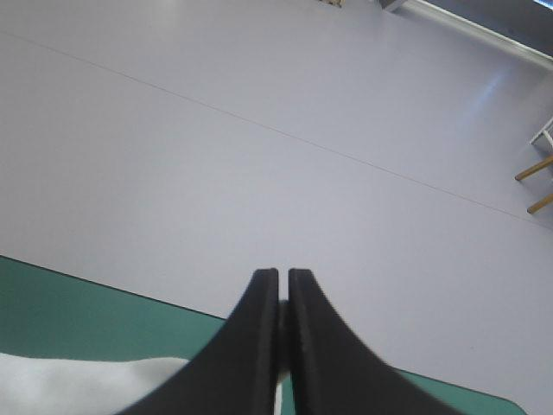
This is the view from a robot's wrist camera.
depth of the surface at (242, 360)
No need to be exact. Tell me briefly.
The surface at (242, 360) sits about 0.07 m away.
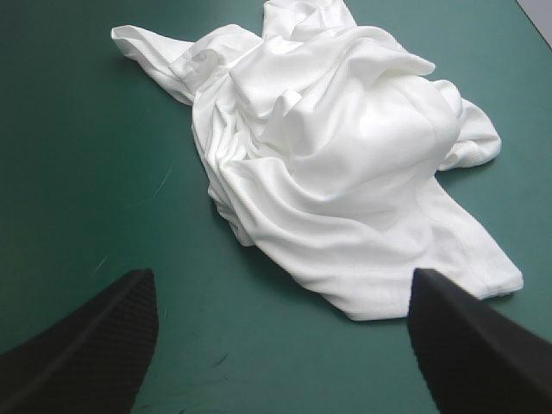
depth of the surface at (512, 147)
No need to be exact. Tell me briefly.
The surface at (512, 147) sits about 0.35 m away.
